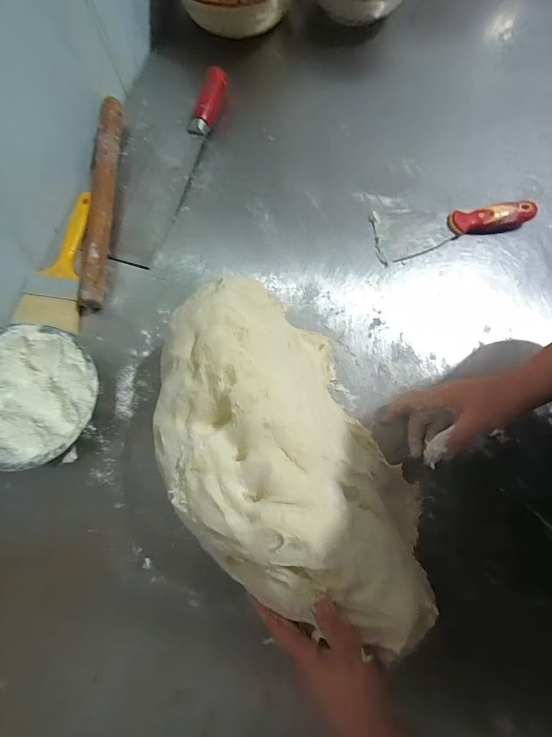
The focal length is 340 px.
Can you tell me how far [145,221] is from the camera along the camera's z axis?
17.50 inches

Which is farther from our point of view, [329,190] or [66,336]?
[329,190]

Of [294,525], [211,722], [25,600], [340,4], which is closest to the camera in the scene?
[294,525]

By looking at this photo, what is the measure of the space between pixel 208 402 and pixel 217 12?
0.547 meters

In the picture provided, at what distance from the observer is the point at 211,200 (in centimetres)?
45.6

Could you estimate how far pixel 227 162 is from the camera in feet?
1.538

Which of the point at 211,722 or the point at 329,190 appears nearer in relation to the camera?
the point at 211,722

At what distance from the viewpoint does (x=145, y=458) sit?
1.266ft

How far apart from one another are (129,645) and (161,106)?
701 millimetres

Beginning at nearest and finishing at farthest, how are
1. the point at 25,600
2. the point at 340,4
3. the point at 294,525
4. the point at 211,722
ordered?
the point at 294,525, the point at 211,722, the point at 25,600, the point at 340,4

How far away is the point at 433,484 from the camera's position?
0.374m

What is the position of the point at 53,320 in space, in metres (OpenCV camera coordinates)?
(-0.273, -0.058, 0.414)

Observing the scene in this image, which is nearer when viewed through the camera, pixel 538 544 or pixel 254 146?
pixel 538 544

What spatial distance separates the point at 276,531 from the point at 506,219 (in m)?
0.463

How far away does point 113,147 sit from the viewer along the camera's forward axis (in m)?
0.454

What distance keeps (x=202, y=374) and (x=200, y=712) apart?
0.347 metres

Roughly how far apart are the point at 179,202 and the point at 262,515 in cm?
40.6

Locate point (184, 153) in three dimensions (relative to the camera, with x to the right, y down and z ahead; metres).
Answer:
(-0.126, -0.296, 0.464)

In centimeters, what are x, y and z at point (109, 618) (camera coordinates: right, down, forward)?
(-20.5, 30.8, 41.6)

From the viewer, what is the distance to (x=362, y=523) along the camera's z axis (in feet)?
0.918

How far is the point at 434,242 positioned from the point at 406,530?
1.145 feet

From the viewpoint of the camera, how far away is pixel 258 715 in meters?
0.337

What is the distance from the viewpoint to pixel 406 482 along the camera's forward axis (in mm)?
368
